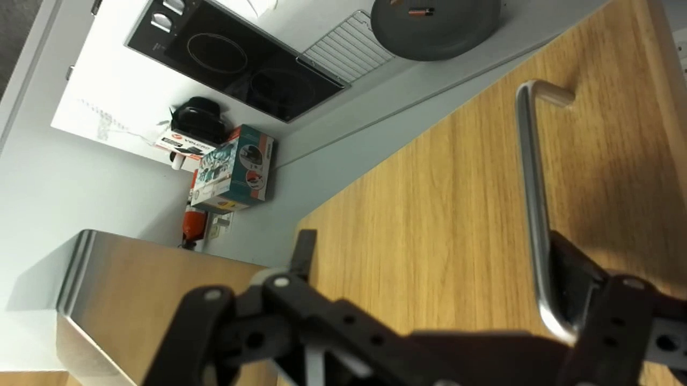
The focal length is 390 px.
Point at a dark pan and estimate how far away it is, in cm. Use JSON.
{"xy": [434, 27], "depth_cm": 84.1}
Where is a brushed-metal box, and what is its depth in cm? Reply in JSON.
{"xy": [160, 289], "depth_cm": 42.0}
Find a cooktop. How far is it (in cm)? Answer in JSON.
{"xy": [236, 59], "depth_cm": 100.1}
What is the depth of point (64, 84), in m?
1.546
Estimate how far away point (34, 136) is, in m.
1.446
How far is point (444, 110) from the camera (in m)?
0.895
